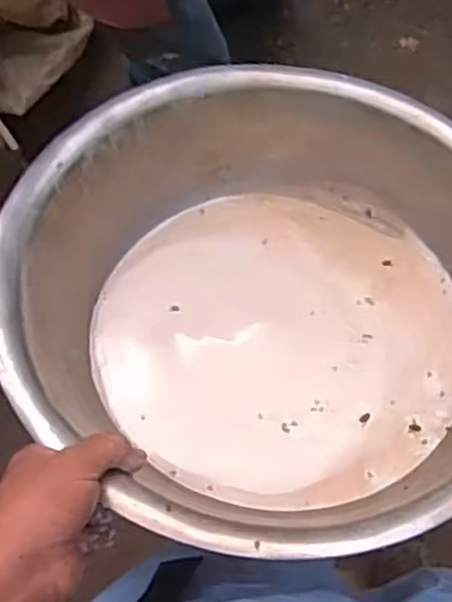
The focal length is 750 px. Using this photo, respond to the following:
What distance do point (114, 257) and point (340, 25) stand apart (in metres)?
1.050

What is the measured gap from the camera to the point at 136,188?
58.1cm

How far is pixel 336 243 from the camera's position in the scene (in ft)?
1.923

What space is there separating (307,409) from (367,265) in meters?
0.132

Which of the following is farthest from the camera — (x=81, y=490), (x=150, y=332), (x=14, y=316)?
(x=150, y=332)

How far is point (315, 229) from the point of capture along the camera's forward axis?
1.949 ft

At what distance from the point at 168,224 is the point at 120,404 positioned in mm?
157

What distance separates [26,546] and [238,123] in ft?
1.179

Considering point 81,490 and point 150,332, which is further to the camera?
point 150,332

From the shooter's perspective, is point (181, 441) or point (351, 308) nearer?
point (181, 441)

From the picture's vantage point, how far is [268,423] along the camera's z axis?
0.504 m

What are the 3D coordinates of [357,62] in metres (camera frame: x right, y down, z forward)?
(0.250, -0.438, 1.429)

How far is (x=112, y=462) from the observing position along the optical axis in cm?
40.9

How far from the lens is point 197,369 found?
531 mm

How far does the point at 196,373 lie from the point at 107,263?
0.342 ft

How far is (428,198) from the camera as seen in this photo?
0.574m

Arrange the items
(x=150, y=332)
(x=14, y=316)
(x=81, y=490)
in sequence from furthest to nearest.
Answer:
1. (x=150, y=332)
2. (x=14, y=316)
3. (x=81, y=490)

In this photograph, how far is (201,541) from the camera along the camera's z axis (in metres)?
0.390

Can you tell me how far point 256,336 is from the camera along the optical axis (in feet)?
1.800

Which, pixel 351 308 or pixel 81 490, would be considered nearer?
pixel 81 490

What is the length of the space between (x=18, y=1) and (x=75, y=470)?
48.57 inches

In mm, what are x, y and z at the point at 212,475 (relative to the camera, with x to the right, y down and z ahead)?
(-8, 115, 487)

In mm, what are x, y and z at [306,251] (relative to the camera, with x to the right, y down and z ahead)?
(64, -36, 585)
